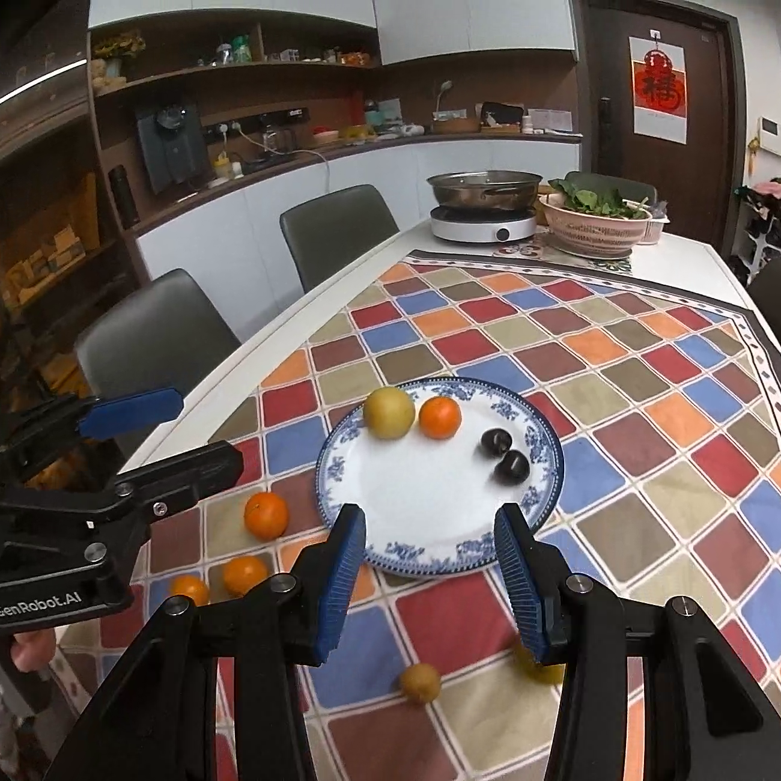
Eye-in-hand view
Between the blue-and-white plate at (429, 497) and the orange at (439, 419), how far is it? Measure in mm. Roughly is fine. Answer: 73 mm.
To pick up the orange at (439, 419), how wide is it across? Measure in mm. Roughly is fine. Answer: 39 mm.
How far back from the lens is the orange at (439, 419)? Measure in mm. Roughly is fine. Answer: 335 mm.
